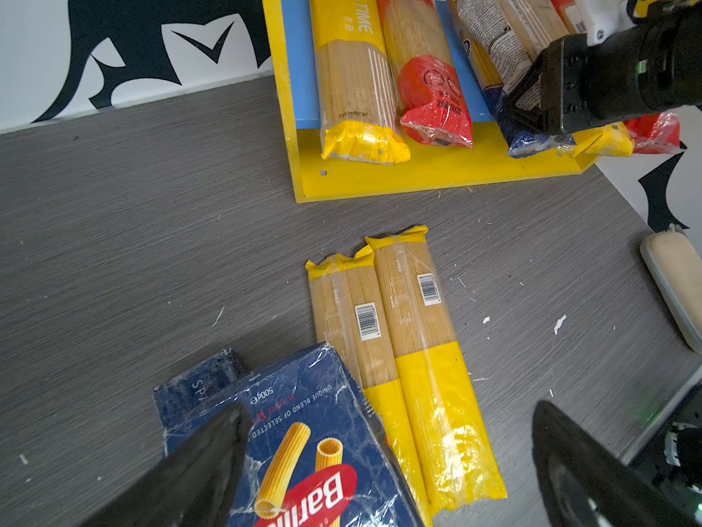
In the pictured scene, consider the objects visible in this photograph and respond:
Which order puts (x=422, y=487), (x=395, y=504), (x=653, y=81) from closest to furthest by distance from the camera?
(x=653, y=81), (x=395, y=504), (x=422, y=487)

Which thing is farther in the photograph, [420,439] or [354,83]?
[420,439]

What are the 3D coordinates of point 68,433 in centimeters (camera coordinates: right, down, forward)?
(-26.5, 14.9, 32.2)

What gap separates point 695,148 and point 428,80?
518 mm

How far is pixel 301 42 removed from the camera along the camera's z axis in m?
0.332

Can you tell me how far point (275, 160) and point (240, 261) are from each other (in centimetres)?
15.4

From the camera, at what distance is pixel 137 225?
1.309 ft

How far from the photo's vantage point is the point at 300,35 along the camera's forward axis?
0.336 m

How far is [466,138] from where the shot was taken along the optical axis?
276mm

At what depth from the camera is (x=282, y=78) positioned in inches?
9.97

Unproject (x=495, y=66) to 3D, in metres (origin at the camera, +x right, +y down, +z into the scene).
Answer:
(0.163, -0.208, 0.306)

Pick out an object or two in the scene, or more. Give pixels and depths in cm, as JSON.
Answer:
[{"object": "narrow spaghetti box", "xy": [200, 383], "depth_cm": 31.4}]

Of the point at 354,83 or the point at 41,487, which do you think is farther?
the point at 41,487

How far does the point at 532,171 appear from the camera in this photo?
0.469 metres

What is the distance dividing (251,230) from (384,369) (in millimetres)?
240

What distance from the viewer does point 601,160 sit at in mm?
506

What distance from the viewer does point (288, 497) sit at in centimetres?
23.8

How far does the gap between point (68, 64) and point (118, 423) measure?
429mm
